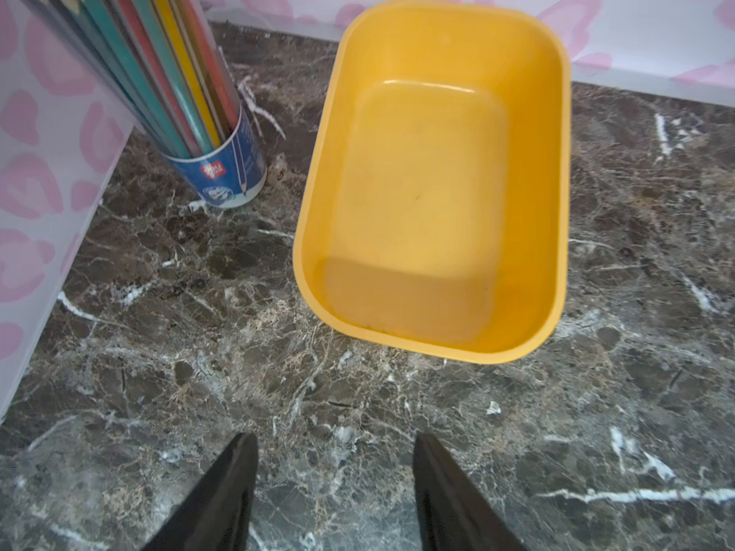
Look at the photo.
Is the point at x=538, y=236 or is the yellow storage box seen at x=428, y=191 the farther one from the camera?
yellow storage box seen at x=428, y=191
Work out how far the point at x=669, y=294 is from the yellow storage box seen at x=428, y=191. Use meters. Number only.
0.198
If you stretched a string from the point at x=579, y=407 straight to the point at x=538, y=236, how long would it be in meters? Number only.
0.122
